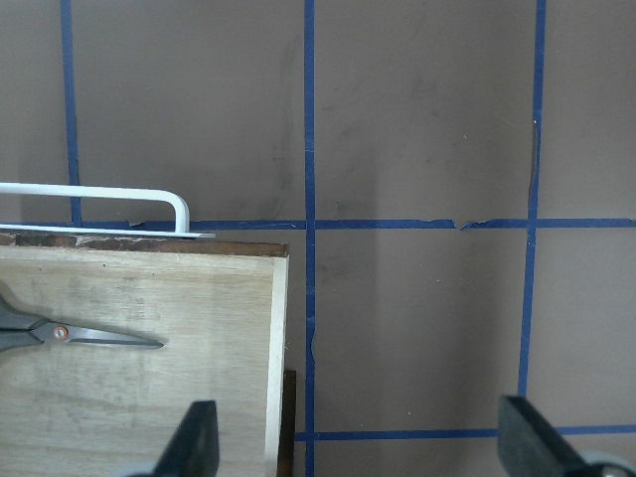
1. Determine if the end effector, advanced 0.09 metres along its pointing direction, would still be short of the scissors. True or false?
True.
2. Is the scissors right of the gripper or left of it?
Left.
